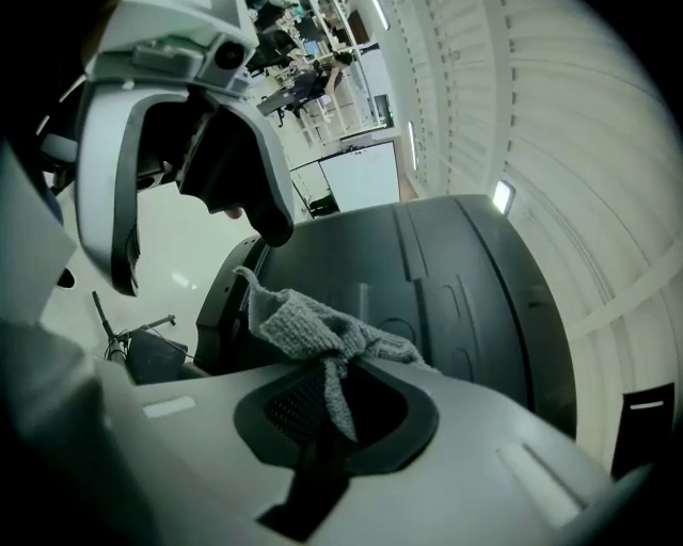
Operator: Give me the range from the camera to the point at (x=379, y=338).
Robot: About 4.0in from the camera.
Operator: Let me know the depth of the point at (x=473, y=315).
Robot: It's roughly 6.6in from the lens.
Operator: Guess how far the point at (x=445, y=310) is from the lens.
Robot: 7.1in from the camera.
